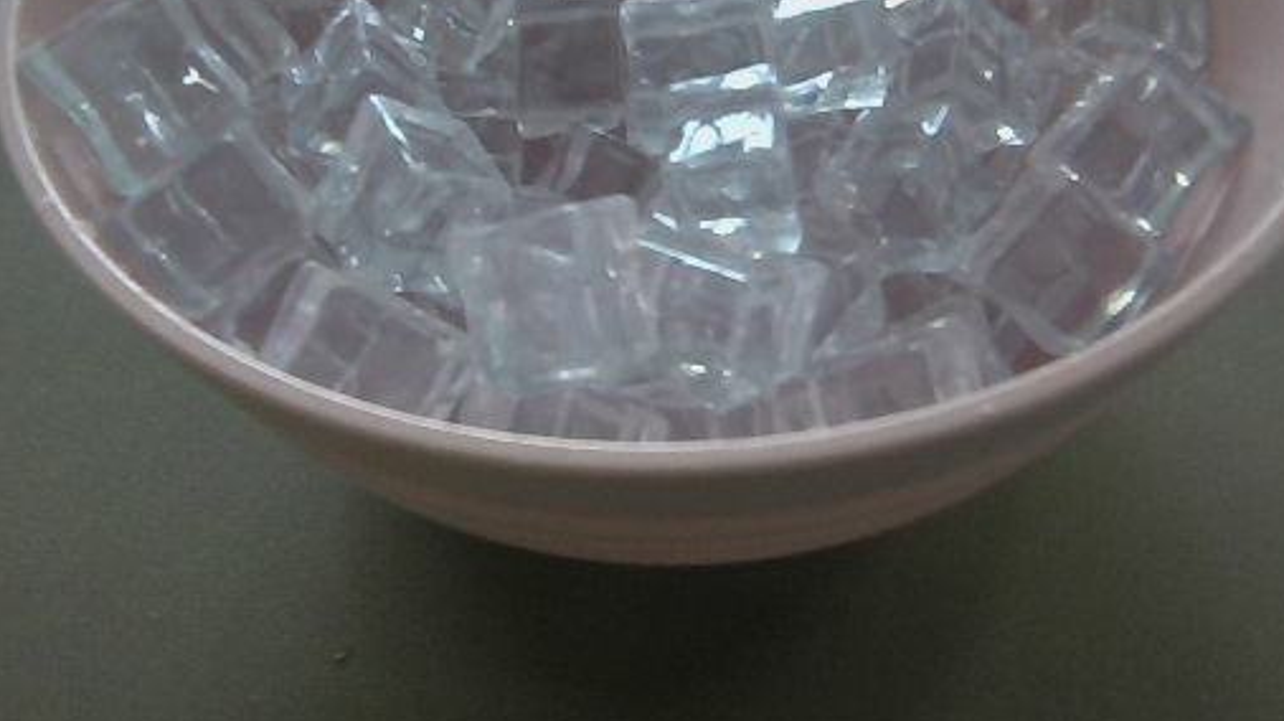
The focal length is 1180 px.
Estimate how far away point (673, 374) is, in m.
0.162
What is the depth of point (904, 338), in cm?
16.4
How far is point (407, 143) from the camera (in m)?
0.186
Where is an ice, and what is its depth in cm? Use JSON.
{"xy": [546, 283], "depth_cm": 16.4}
